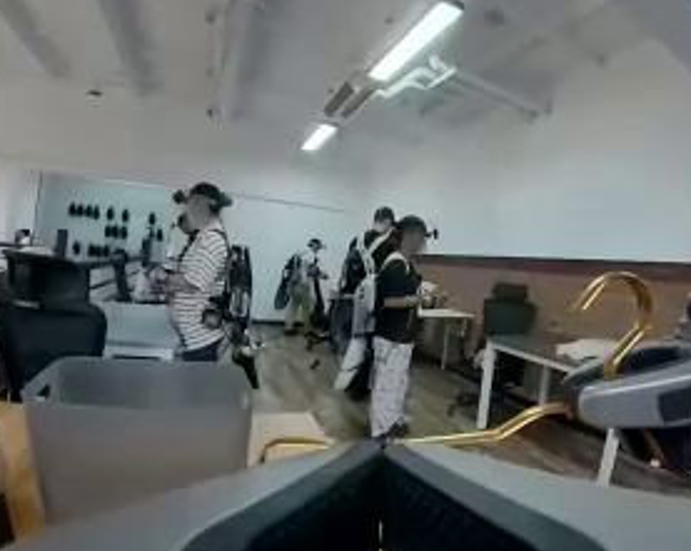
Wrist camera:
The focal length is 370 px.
Prompt: Of the spot at column 402, row 322 and the container located at column 135, row 432, which sits deeper in the scene? Write not visible for anything that's not in the picture.
Response: the spot at column 402, row 322

Prompt: What distance is there between the spot at column 432, row 56 and the spot at column 582, row 352? Answer in meters. Round it.
Response: 2.4 m

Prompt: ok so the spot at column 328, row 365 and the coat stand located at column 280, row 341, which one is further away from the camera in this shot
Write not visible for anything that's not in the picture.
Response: not visible

